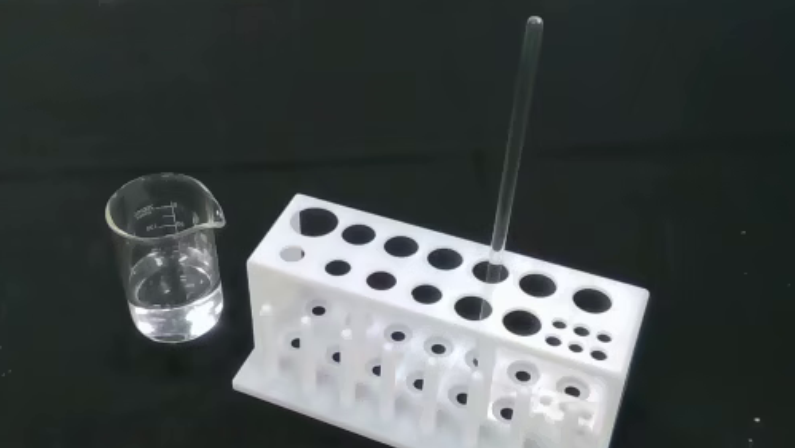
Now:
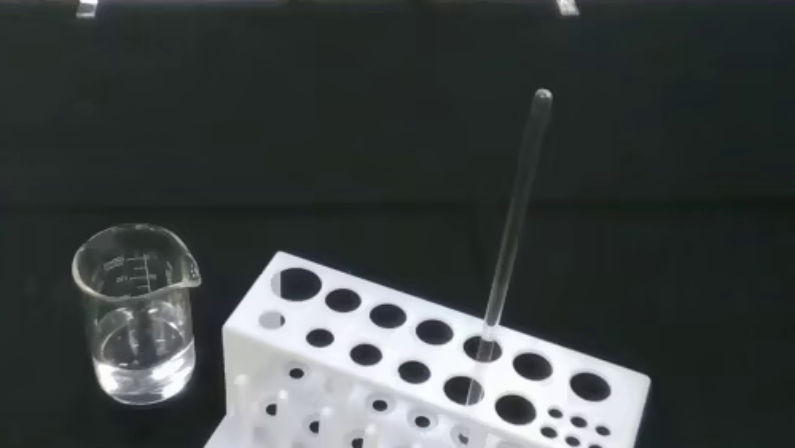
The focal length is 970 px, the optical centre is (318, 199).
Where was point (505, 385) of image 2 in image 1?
[512, 302]
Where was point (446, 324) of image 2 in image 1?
[456, 251]
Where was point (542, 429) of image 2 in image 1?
[547, 339]
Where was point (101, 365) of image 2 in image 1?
[136, 309]
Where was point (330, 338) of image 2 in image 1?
[347, 268]
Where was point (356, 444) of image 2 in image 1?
[375, 370]
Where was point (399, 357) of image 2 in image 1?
[412, 282]
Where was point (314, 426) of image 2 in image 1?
[336, 356]
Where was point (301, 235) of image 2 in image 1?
[319, 187]
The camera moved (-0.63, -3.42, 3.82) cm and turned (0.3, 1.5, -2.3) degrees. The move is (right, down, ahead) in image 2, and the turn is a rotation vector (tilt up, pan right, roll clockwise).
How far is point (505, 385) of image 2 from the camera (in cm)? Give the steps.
In image 1: (512, 302)
Lens distortion: small
Corrected for the turn = (512, 302) rotated by (-0.3, -1.5, 2.3) degrees = (481, 314)
Shift in y = 314 - 385 = -71 px
Pixels from centre = 314 - 199 = 115 px
Depth = (focal length × move down - pixels from centre × move ahead) / shift = (970 × (-3.42) - 115 × 3.82) / (-71) = (-3317.4 - 439.3) / (-71) = -3756.7 / (-71) = 52.9 cm
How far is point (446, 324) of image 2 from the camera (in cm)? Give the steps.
In image 1: (456, 251)
Lens distortion: small
Corrected for the turn = (456, 251) rotated by (-0.3, -1.5, 2.3) degrees = (428, 261)
Shift in y = 261 - 324 = -63 px
Pixels from centre = 261 - 199 = 62 px
Depth = (focal length × move down - pixels from centre × move ahead) / shift = (970 × (-3.42) - 62 × 3.82) / (-63) = (-3317.4 - 236.84) / (-63) = -3554.24 / (-63) = 56.4 cm
